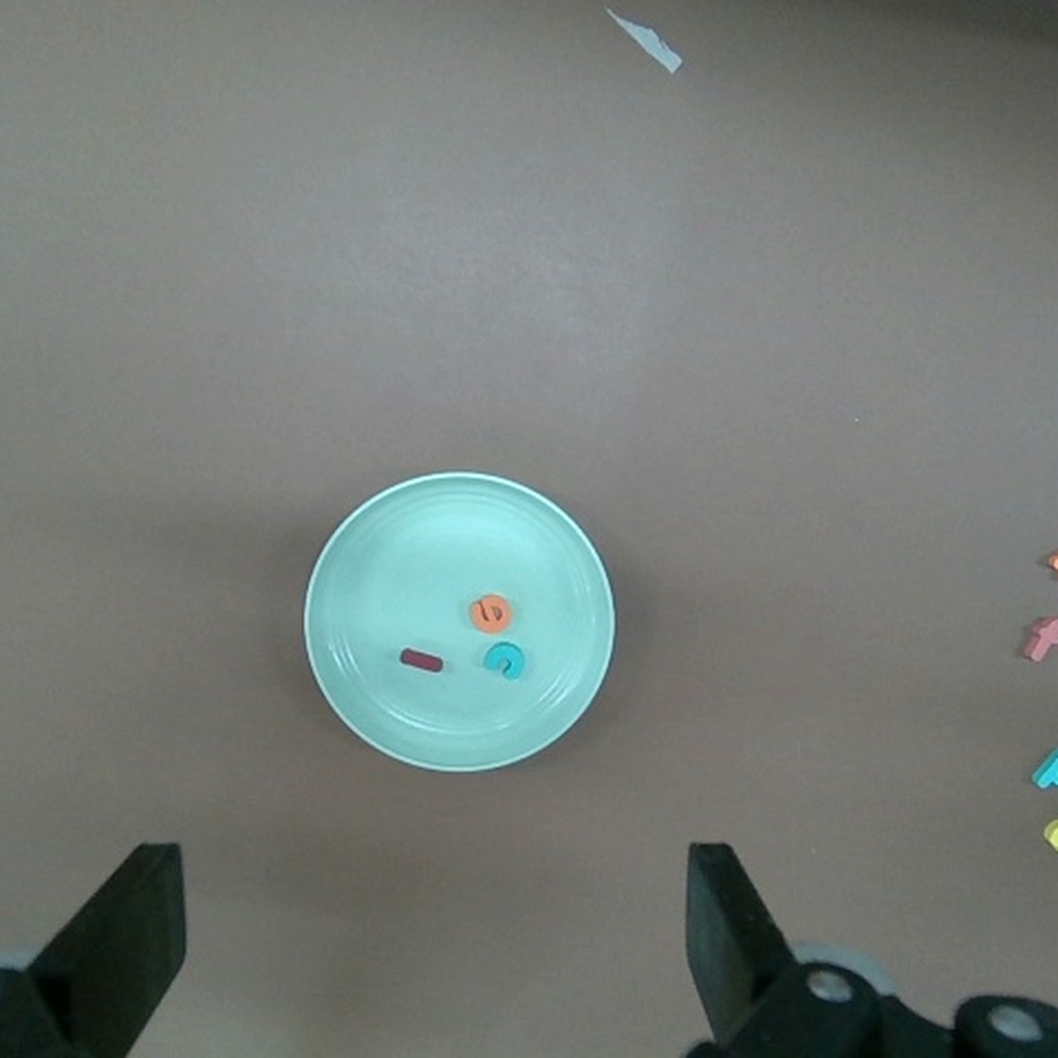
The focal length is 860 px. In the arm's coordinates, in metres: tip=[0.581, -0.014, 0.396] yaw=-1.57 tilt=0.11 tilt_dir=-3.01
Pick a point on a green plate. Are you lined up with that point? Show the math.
Green plate: pixel (437, 541)
Where the gripper would land: (466, 511)
Gap right in the image: about -0.020 m
Gap up in the image: about -0.020 m
Image right, in the arm's axes = (cos(yaw), sin(yaw)) = (cos(-1.57), sin(-1.57)) = (0.001, -1.000)
Image up, in the arm's axes = (-sin(yaw), cos(yaw)) = (1.000, 0.001)
Move = gap right * image right + gap up * image up = -0.020 * (0.001, -1.000) + (-0.020) * (1.000, 0.001) = (-0.020, 0.020) m
Target = tip + move = (0.581, -0.014) + (-0.020, 0.020) = (0.561, 0.006) m
Length of the move = sqrt((-0.020)^2 + 0.020^2) = 0.028 m
Lined up (within 0.02 m)? 0.028 >= 0.02, so no
